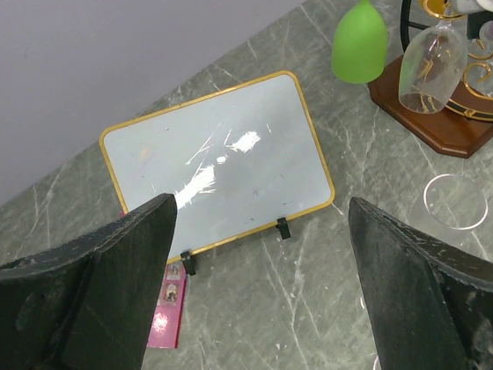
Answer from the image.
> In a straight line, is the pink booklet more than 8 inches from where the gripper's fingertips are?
Yes
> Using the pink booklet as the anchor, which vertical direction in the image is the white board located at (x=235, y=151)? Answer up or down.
Up
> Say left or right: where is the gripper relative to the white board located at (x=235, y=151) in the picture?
Right
